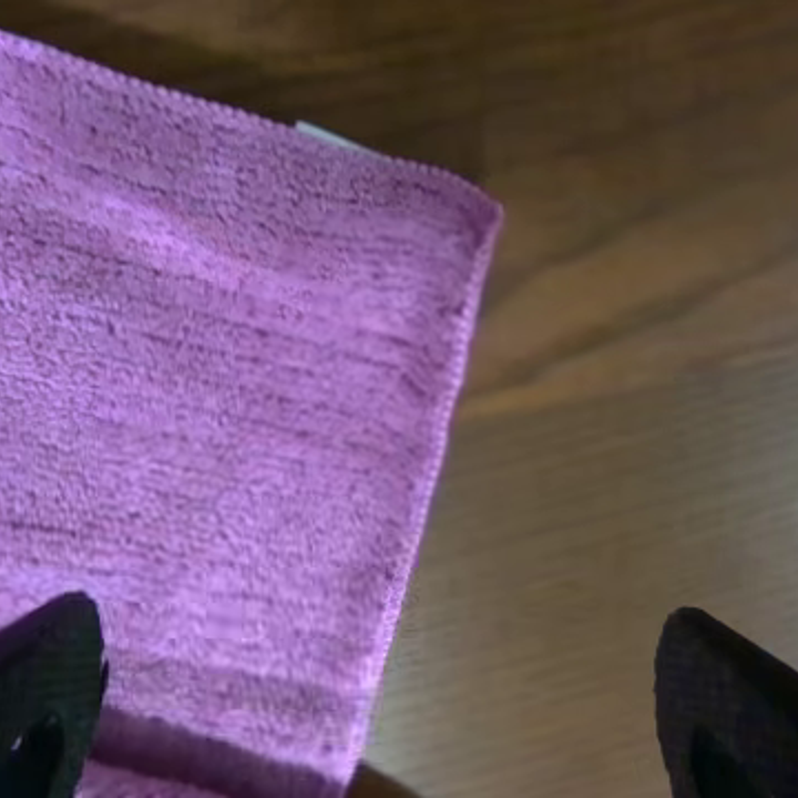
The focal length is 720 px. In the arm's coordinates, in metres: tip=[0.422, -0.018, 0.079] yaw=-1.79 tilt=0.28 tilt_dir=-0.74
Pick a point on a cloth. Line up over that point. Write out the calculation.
Cloth: pixel (76, 311)
Where the gripper would land: (328, 473)
Gap right in the image ≈ -0.057 m
Gap up in the image ≈ 0.041 m
Image right, in the arm's axes = (cos(yaw), sin(yaw)) = (cos(-1.79), sin(-1.79)) = (-0.217, -0.976)
Image up, in the arm's axes = (-sin(yaw), cos(yaw)) = (0.976, -0.217)
Move = gap right × image right + gap up × image up = -0.057 × (-0.217, -0.976) + 0.041 × (0.976, -0.217) = (0.052, 0.047) m
New position = tip + move = (0.422, -0.018) + (0.052, 0.047) = (0.474, 0.029) m
Distance to move = √(0.052² + 0.047²) = 0.070 m
Lined up before the move (within 0.02 m)? 0.070 ≥ 0.02, so no
